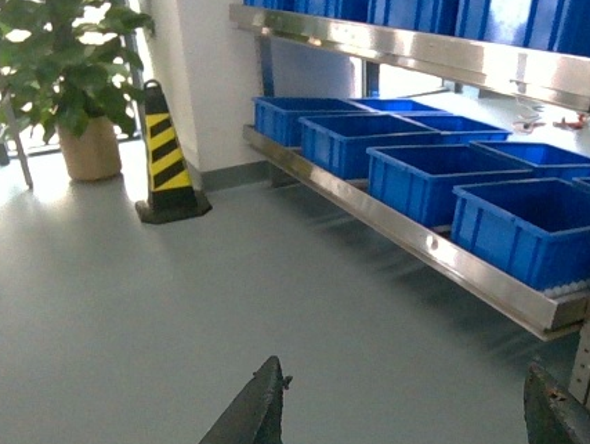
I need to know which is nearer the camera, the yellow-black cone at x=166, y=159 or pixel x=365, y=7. Pixel x=365, y=7.
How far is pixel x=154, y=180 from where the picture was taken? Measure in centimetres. 266.9 centimetres.
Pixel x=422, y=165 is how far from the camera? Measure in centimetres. 198.1 centimetres.
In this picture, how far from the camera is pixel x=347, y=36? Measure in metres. 1.779 metres.
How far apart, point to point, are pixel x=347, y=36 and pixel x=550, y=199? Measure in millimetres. 833 millimetres.
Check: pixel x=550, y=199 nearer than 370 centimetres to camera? Yes.
